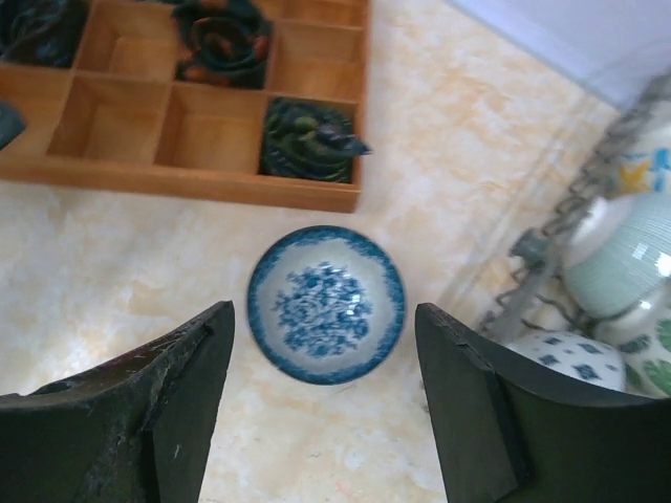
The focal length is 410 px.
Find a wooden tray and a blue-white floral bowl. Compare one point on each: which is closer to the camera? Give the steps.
Wooden tray: pixel (112, 121), depth ≈ 39.0 cm
Blue-white floral bowl: pixel (325, 293), depth ≈ 35.2 cm
Compare the depths: 35.2 < 39.0
Closer to the camera: blue-white floral bowl
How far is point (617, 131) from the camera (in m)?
0.43
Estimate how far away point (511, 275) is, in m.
0.38
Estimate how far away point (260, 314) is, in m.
0.31
